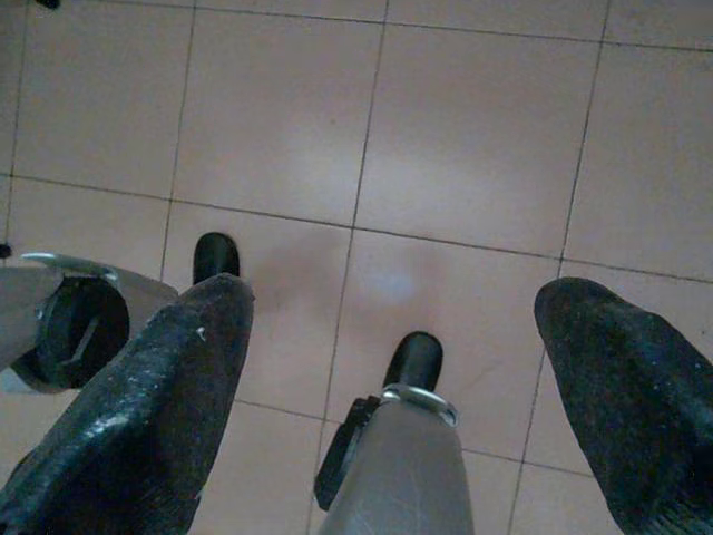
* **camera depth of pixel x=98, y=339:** 315 mm
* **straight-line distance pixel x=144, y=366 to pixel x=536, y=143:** 645 mm
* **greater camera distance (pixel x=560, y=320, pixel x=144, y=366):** Pixel x=560, y=320
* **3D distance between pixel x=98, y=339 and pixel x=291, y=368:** 390 mm
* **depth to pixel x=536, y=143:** 619 mm
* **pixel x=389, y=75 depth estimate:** 639 mm
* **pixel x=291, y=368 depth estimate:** 682 mm
